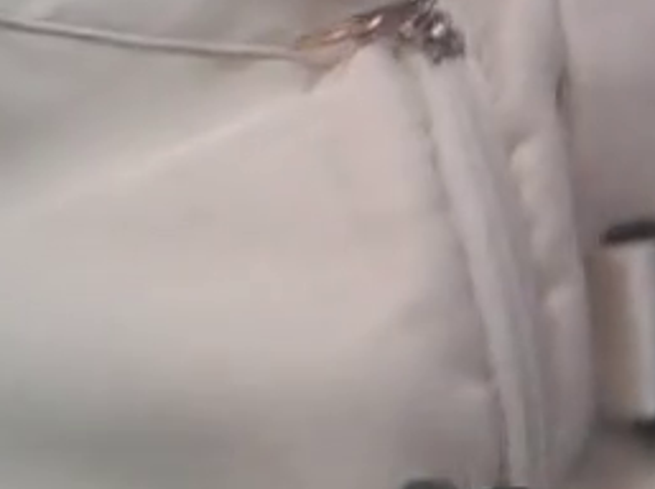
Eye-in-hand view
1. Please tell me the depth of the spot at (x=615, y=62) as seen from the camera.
About 11.8in
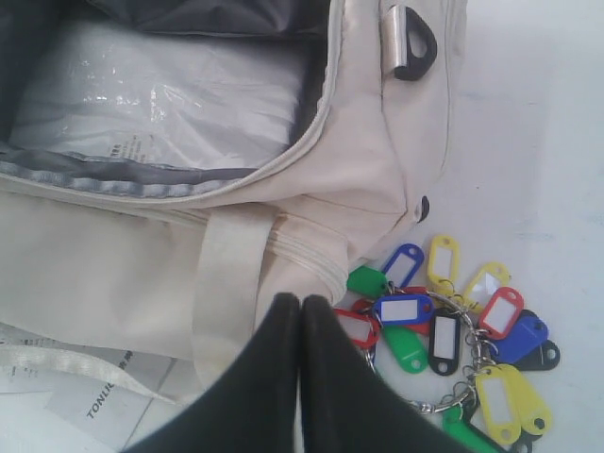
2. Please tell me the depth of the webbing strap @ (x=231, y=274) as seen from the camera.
About 10.4in
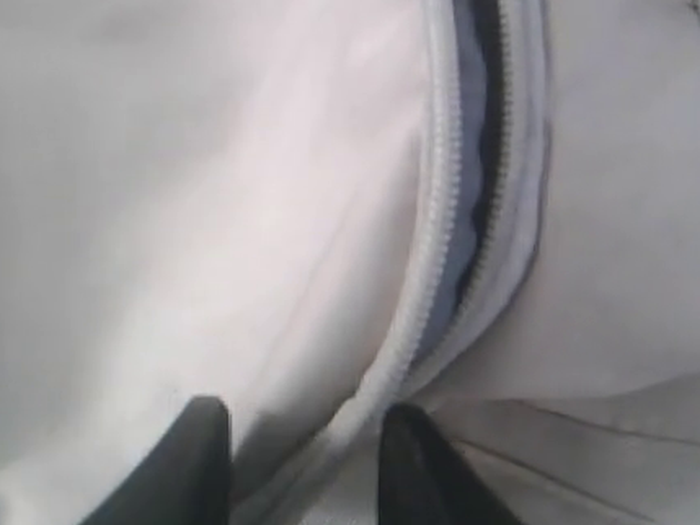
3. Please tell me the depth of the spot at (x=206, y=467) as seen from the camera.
About 3.7in
